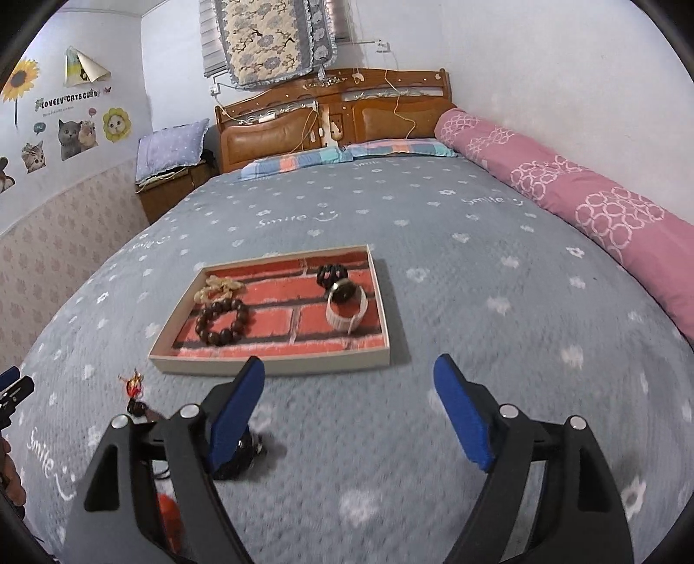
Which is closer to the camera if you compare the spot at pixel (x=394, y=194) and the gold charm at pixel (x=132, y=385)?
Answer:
gold charm at pixel (x=132, y=385)
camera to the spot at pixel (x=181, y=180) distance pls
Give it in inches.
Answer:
61.6
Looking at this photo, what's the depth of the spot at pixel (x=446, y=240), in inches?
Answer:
20.3
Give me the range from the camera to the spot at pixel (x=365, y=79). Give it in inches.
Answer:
59.8
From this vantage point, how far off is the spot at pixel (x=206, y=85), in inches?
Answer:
58.9
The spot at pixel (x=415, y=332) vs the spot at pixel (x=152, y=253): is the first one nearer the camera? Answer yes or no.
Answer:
Yes
